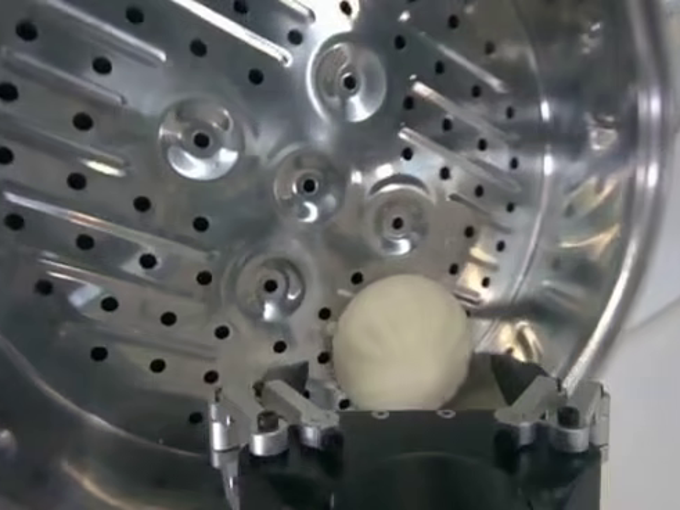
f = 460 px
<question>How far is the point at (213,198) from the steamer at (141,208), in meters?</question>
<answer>0.030 m</answer>
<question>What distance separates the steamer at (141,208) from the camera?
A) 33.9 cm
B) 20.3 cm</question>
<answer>B) 20.3 cm</answer>
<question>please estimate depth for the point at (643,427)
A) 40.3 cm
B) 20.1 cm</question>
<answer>A) 40.3 cm</answer>
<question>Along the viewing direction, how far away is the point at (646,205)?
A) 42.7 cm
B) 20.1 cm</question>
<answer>B) 20.1 cm</answer>
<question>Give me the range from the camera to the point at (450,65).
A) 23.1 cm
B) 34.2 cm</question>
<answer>A) 23.1 cm</answer>
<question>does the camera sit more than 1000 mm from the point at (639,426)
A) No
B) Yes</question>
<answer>A) No</answer>
